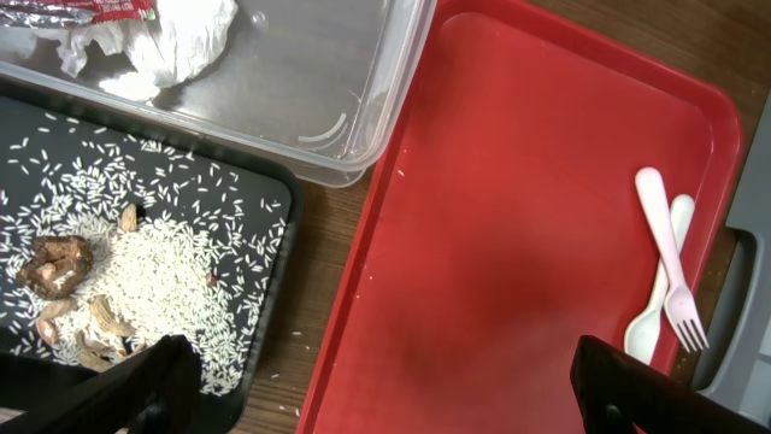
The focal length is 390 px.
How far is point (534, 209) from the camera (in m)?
0.320
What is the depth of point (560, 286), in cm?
32.9
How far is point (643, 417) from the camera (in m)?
0.070
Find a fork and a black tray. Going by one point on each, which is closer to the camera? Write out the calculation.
Fork: at (683, 318), depth ≈ 33.2 cm
Black tray: at (33, 379), depth ≈ 25.6 cm
Depths: 25.6 < 33.2
Answer: black tray
